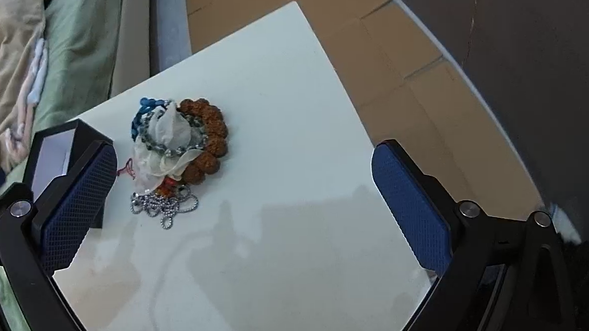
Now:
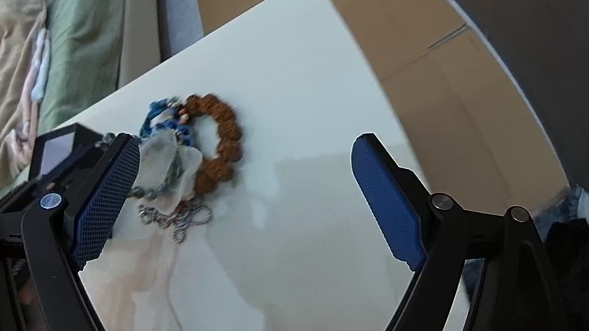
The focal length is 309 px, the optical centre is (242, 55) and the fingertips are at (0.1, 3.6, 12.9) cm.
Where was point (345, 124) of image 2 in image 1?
[325, 135]
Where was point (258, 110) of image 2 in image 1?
[242, 112]
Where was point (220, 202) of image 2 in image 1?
[206, 192]
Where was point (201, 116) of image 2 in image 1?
[192, 116]
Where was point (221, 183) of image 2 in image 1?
[208, 175]
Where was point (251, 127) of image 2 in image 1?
[236, 127]
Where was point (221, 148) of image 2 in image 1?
[209, 142]
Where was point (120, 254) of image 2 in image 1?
[109, 242]
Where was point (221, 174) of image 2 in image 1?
[208, 165]
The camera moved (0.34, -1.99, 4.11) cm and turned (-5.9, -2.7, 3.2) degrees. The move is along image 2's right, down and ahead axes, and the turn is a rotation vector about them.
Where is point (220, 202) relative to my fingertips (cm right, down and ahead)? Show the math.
In image 1: (206, 192)
Lens distortion: noticeable, but triangulation still works here
With the camera's turn undone = (206, 192) rotated by (5.9, 2.7, -3.2) degrees = (228, 156)
Shift in y = 156 - 202 = -46 px
Pixels from centre = 156 - 55 = 101 px
Depth = (focal length * move down - pixels from centre * move ahead) / shift = (309 * (-1.99) - 101 * 4.11) / (-46) = (-614.91 - 415.11) / (-46) = -1030.02 / (-46) = 22.4 cm
Right of the camera ~ -1.8 cm
Down from the camera ~ 11.6 cm
From the fingertips = (right, down, depth) - fingertips = (-1.8, 11.6, 22.4) - (0.1, 3.6, 12.9) = (-1.9, 8.0, 9.5) cm
If I closed now, would that point be between the fingertips? no
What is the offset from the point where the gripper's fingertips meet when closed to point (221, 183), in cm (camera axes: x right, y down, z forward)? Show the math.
In image 1: (208, 175)
Lens distortion: small
With the camera's turn undone = (208, 175) rotated by (5.9, 2.7, -3.2) degrees = (229, 141)
Shift in y = 141 - 183 = -42 px
Pixels from centre = 141 - 55 = 86 px
Depth = (focal length * move down - pixels from centre * move ahead) / shift = (309 * (-1.99) - 86 * 4.11) / (-42) = (-614.91 - 353.46) / (-42) = -968.37 / (-42) = 23.1 cm
Right of the camera ~ -1.7 cm
Down from the camera ~ 10.2 cm
From the fingertips = (right, down, depth) - fingertips = (-1.7, 10.2, 23.1) - (0.1, 3.6, 12.9) = (-1.8, 6.6, 10.2) cm
If I closed now, would that point be between the fingertips? no
